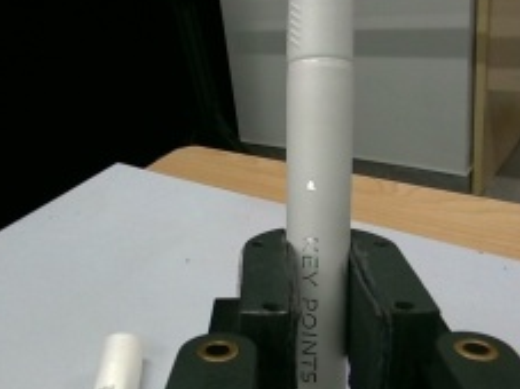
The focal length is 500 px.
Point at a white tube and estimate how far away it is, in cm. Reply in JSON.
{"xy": [120, 371], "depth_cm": 26.6}
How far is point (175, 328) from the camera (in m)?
0.320
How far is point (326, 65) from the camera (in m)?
0.090
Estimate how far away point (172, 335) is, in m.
0.315
